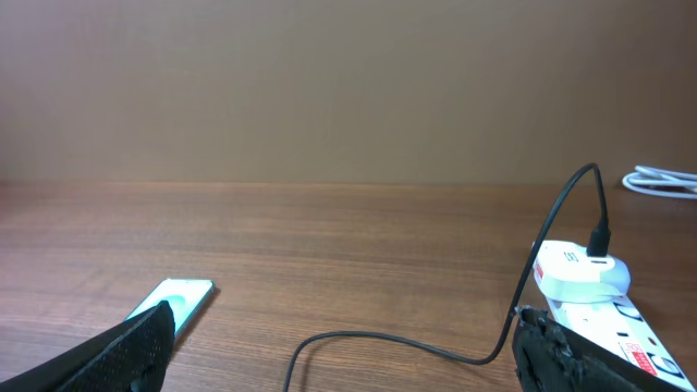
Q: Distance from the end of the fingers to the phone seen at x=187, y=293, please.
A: The phone seen at x=187, y=293 lies roughly 34.6 centimetres from the fingertips.
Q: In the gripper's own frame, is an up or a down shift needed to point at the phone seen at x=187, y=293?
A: For pointing at the phone seen at x=187, y=293, the required vertical shift in the tool frame is down.
